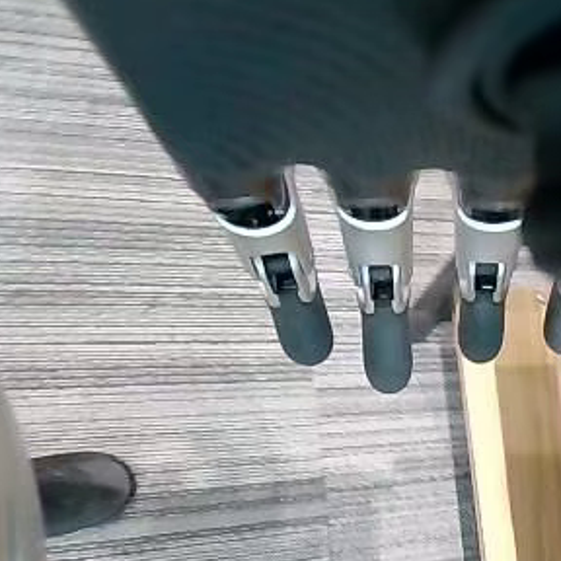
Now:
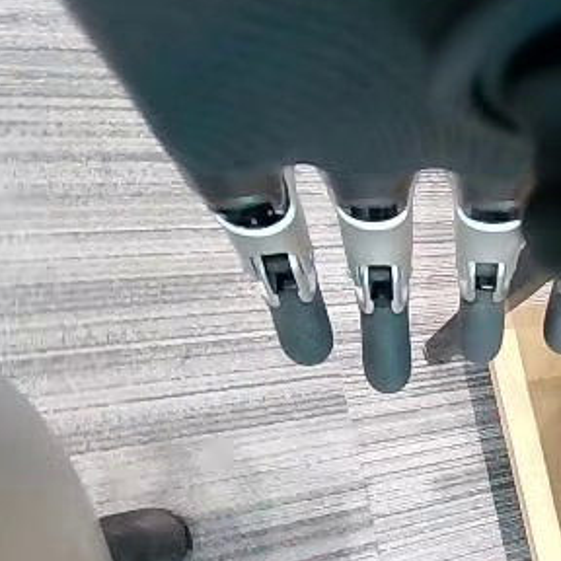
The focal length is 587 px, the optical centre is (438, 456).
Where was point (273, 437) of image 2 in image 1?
[232, 396]
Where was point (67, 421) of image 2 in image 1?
[22, 355]
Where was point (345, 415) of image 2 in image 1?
[310, 384]
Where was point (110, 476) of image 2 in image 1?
[59, 415]
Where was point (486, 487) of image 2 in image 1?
[449, 475]
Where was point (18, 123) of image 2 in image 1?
[12, 58]
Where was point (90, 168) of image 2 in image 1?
[78, 108]
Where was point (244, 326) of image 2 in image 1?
[214, 281]
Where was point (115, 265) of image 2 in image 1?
[91, 207]
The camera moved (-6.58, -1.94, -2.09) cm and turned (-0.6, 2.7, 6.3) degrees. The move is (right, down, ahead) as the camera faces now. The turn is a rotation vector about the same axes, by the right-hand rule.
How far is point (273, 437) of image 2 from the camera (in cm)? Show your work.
In image 1: (232, 396)
Lens distortion: small
With the camera's turn undone = (232, 396) rotated by (0.6, -2.7, -6.3) degrees = (194, 414)
Disparity in x = 194 - 273 = -79 px
Pixels from centre = 194 - 438 = -244 px
Depth = (focal length * move right - pixels from centre * move ahead) / disparity = (587 * (-6.58) - (-244) * (-2.09)) / (-79) = (-3862.46 - 509.96) / (-79) = -4372.42 / (-79) = 55.3 cm
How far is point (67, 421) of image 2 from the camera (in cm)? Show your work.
In image 1: (22, 355)
Lens distortion: small
With the camera's turn undone = (22, 355) rotated by (0.6, -2.7, -6.3) degrees = (-31, 395)
Disparity in x = -31 - 67 = -98 px
Pixels from centre = -31 - 438 = -469 px
Depth = (focal length * move right - pixels from centre * move ahead) / disparity = (587 * (-6.58) - (-469) * (-2.09)) / (-98) = (-3862.46 - 980.21) / (-98) = -4842.67 / (-98) = 49.4 cm
